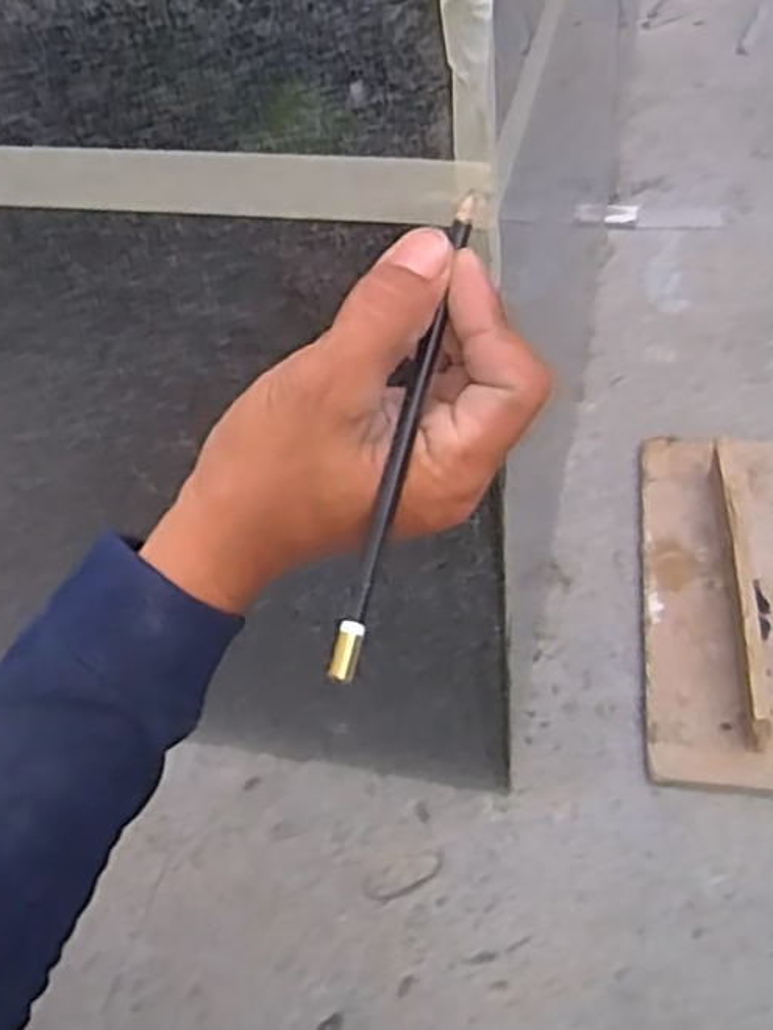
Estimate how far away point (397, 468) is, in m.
0.307
